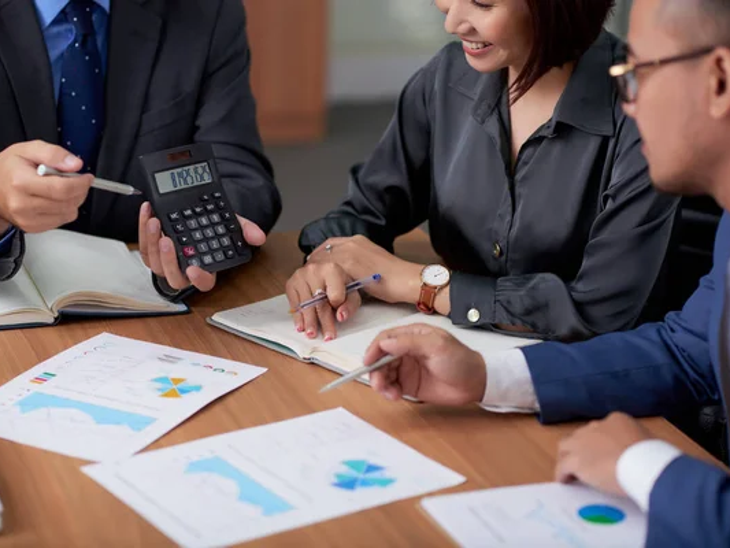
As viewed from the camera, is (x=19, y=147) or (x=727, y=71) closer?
(x=727, y=71)

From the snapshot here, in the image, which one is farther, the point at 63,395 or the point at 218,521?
the point at 63,395

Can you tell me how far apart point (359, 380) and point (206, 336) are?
0.82 ft

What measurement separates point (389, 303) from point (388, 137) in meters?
0.37

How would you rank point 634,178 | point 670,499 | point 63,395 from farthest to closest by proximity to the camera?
point 634,178 > point 63,395 > point 670,499

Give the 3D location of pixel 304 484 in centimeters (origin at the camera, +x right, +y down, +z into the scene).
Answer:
(-6, 21, 111)

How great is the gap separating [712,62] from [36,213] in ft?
2.81

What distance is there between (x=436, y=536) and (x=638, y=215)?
695mm

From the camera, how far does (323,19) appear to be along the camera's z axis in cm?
502

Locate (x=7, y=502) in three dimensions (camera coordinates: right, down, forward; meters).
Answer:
(-0.34, 0.22, 1.08)

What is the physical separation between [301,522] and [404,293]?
0.60m

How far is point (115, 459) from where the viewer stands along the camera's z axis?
3.80 ft

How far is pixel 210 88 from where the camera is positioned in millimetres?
1951

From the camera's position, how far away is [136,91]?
1900mm

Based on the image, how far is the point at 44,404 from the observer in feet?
4.19

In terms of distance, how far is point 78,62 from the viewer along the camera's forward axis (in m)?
1.86

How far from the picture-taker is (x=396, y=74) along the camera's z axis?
228 inches

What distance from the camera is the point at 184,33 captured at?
1.92 m

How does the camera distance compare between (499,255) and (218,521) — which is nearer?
(218,521)

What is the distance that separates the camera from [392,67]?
5.76m

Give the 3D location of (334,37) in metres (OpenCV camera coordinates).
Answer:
(-0.15, -1.19, 5.69)

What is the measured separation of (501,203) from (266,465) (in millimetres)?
714

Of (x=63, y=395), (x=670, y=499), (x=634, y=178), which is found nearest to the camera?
(x=670, y=499)
